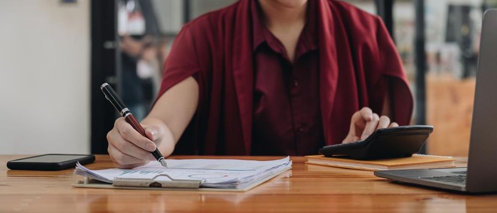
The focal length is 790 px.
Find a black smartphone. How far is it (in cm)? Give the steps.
Pixel: (50, 162)
Opposite edges: (7, 165), (94, 159)
Size in the image = sqrt((94 - 7)^2 + (165 - 159)^2) = 87 px
Actual size: about 13.1 cm
Depth = focal length * actual size / size in the image = 790 * 13.1 / 87 = 119.0 cm
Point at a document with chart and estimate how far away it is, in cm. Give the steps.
Pixel: (197, 171)
Opposite edges: (74, 173), (290, 167)
Size in the image = sqrt((290 - 74)^2 + (173 - 167)^2) = 216 px
Actual size: about 28.3 cm
Depth = focal length * actual size / size in the image = 790 * 28.3 / 216 = 103.5 cm
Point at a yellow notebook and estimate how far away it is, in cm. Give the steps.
Pixel: (384, 162)
Opposite edges: (306, 162), (453, 162)
Size in the image = 453 - 306 = 147 px
Actual size: about 21.6 cm
Depth = focal length * actual size / size in the image = 790 * 21.6 / 147 = 116.1 cm
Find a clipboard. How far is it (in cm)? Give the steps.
Pixel: (164, 184)
Opposite edges: (72, 185), (290, 167)
Size in the image = sqrt((290 - 72)^2 + (185 - 167)^2) = 219 px
Actual size: about 26.5 cm
Depth = focal length * actual size / size in the image = 790 * 26.5 / 219 = 95.6 cm
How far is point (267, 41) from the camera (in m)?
1.60
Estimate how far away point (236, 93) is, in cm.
158.9
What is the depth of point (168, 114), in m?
1.48
